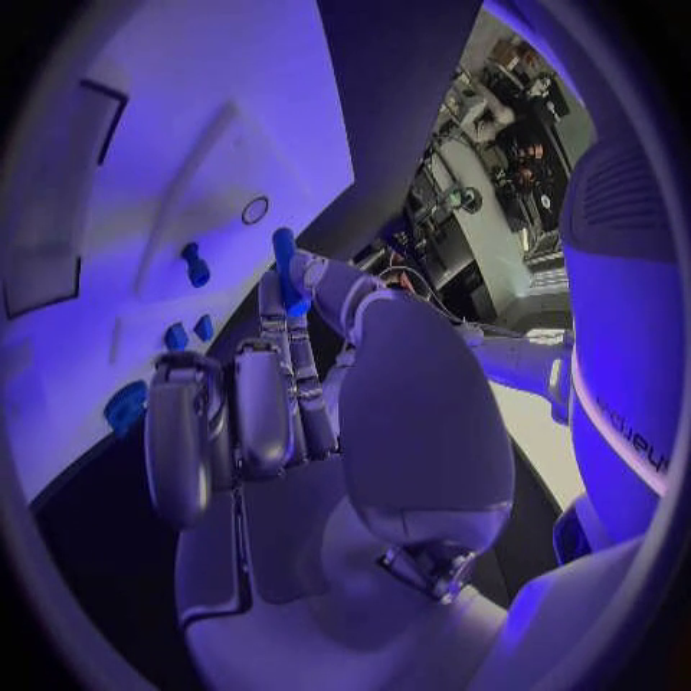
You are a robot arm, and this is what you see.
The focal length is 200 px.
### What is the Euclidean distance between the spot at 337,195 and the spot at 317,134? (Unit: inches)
About 4.0 inches.

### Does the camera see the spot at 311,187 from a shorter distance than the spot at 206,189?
Nope.

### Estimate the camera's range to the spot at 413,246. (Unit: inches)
About 21.5 inches.

